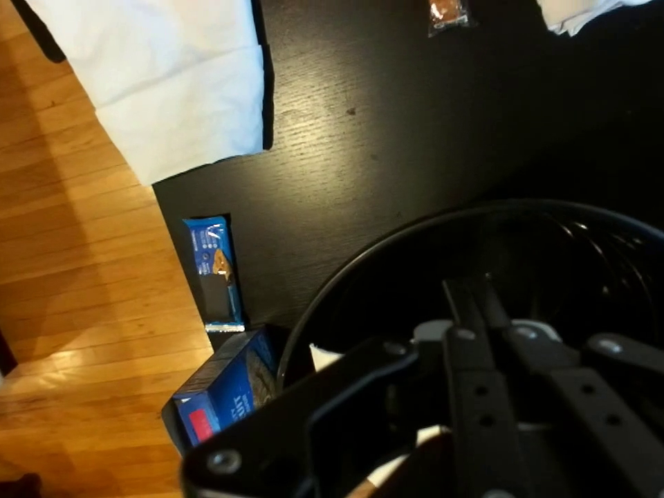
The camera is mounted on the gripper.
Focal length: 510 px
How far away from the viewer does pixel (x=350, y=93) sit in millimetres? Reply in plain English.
It's roughly 514 millimetres from the lens.
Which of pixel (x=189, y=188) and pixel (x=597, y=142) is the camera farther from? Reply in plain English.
That would be pixel (x=189, y=188).
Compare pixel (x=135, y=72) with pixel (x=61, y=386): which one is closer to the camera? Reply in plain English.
Pixel (x=135, y=72) sits closer.
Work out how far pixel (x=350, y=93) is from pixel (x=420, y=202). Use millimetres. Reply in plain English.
Best guess: 132 millimetres.
